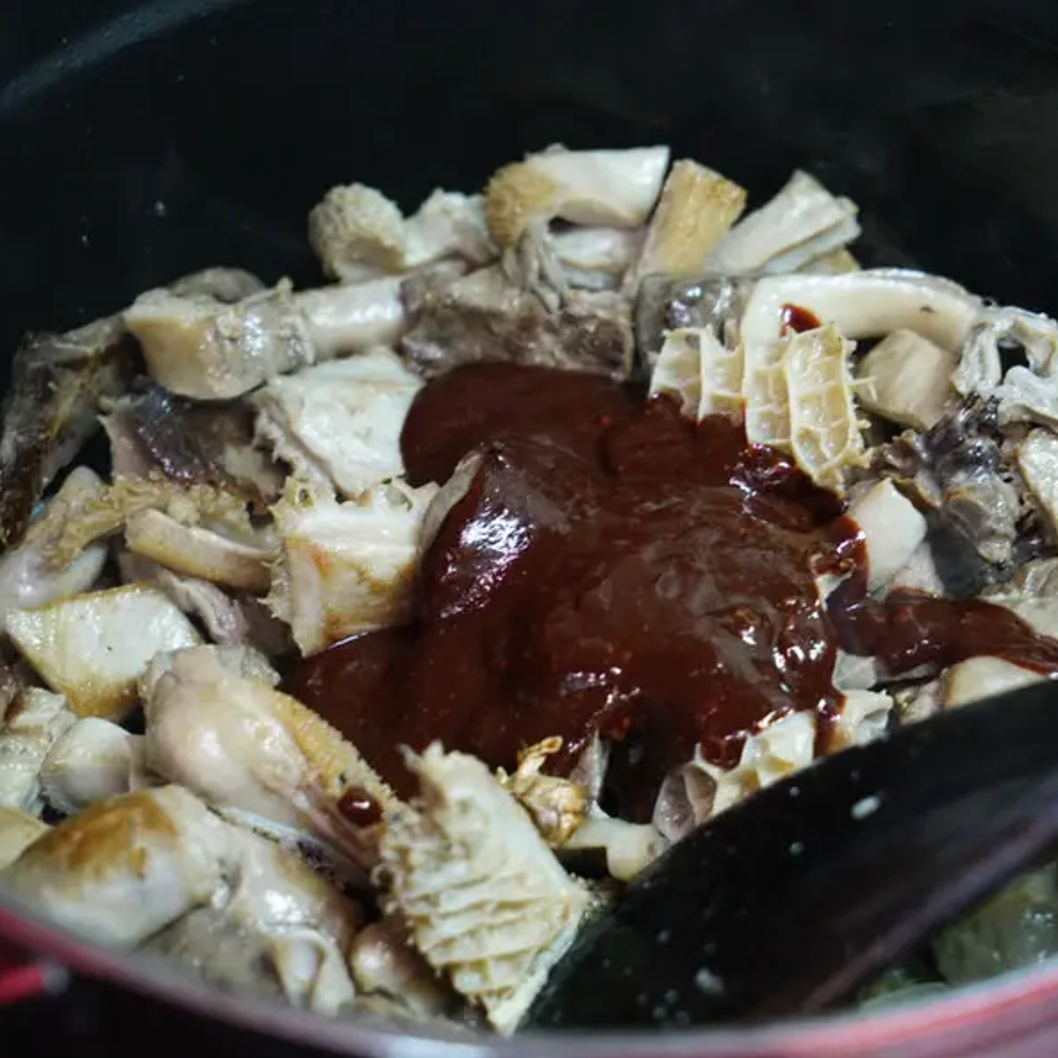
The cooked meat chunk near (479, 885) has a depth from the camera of 36.0 centimeters.
